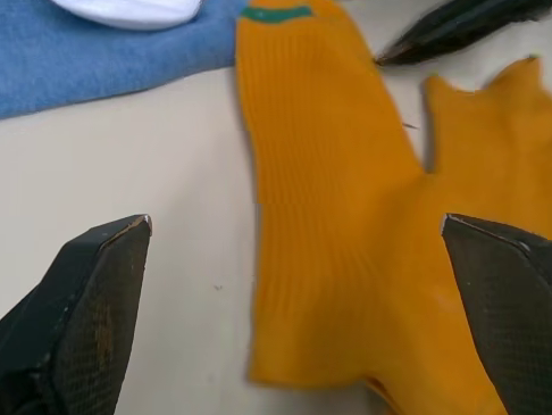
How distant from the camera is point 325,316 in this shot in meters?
0.151

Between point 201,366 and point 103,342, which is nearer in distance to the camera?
point 103,342

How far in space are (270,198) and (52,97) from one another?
97 mm

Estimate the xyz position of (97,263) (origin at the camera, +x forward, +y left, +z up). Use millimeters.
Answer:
(72, 29, -9)

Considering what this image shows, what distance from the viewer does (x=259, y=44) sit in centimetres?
20.4

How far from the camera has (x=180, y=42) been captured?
19.9 centimetres

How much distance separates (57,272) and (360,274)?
10.9cm

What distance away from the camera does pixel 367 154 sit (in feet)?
0.626

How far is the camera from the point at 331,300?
0.153m

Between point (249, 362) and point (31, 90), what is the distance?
0.439 feet

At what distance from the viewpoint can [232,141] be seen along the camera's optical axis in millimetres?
187

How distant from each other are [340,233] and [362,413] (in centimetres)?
6.0

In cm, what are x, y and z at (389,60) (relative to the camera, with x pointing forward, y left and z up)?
(22.6, -5.7, 7.4)

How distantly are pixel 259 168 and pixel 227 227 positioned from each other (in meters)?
0.029

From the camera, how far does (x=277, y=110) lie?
0.630 ft

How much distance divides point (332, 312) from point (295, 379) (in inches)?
0.96

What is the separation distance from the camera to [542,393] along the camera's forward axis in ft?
0.237

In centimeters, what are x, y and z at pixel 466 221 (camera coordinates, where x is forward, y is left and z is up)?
(9.6, -4.0, -0.3)

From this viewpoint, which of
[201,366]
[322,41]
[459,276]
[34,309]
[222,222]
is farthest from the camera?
[322,41]

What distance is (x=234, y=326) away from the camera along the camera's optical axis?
147 millimetres

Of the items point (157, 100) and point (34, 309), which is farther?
point (157, 100)

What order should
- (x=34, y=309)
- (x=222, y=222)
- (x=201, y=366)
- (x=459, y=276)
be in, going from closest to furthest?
(x=34, y=309), (x=459, y=276), (x=201, y=366), (x=222, y=222)

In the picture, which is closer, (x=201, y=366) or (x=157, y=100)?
(x=201, y=366)
